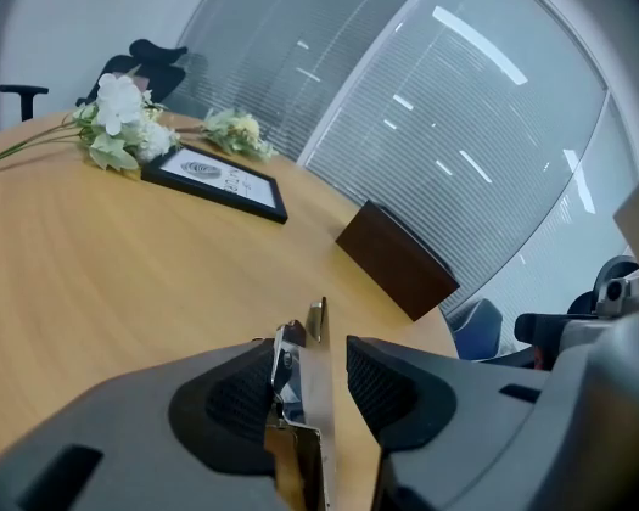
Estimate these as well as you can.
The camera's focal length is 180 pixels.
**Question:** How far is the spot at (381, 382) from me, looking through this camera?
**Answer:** about 6.7 cm

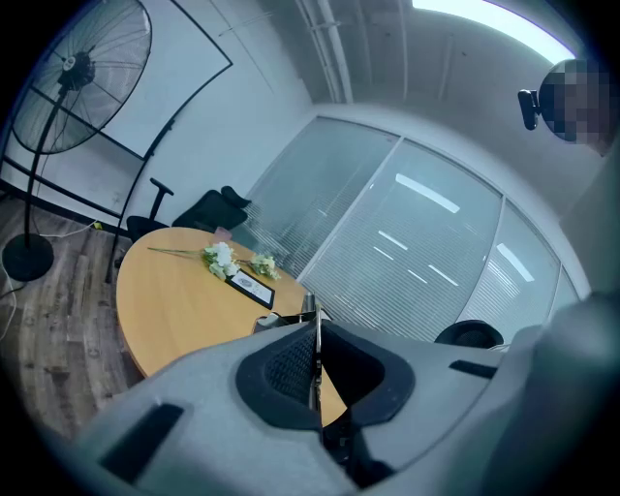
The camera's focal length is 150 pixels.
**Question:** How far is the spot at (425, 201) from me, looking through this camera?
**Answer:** about 91.9 cm

